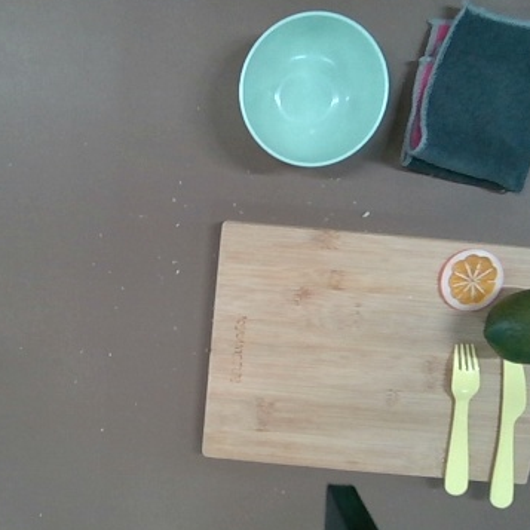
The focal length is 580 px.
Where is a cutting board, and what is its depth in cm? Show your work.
Position in the image: (345, 346)
Opposite edges: (378, 472), (400, 237)
Size in the image = sqrt((400 - 378)**2 + (472 - 237)**2) = 236 px
Actual size ~ 23.6 cm
Distance from the camera = focal length * actual size / size in the image = 580 * 23.6 / 236 = 58.0 cm
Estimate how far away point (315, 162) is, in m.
0.47
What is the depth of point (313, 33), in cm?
46.2
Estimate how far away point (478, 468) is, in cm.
56.6
